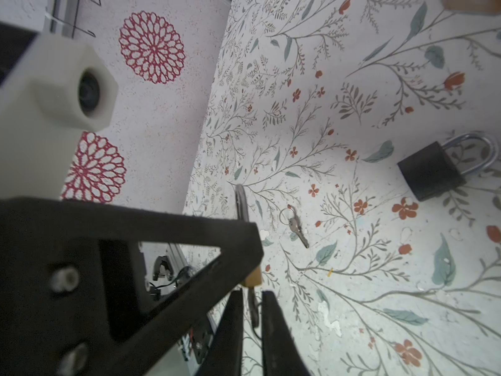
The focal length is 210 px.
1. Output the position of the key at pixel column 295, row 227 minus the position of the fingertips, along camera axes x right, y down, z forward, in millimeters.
(53, 1, 161)
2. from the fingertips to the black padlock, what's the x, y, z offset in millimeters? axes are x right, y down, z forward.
(126, -57, 52)
